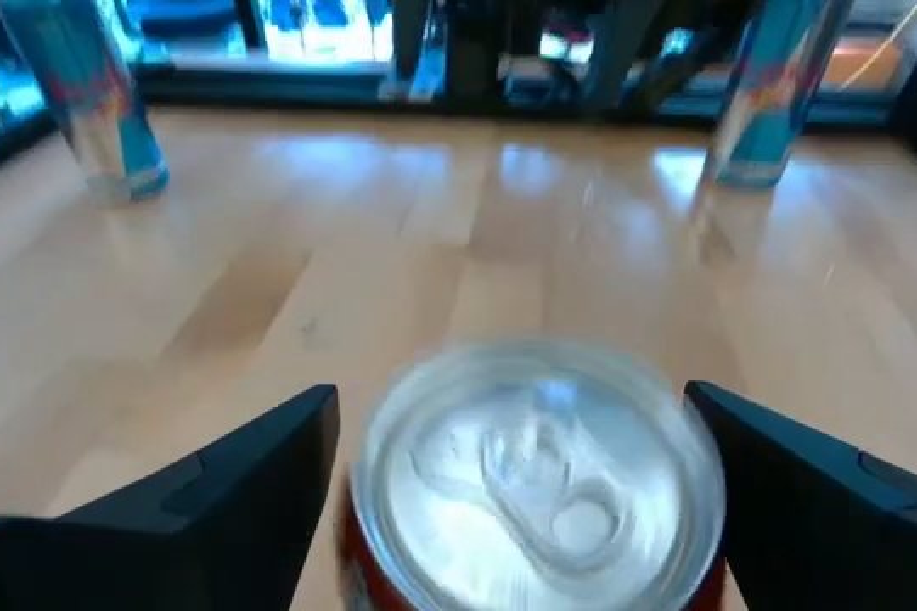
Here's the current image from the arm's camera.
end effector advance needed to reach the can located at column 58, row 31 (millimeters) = 253
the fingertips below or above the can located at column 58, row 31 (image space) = below
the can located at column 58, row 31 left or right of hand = left
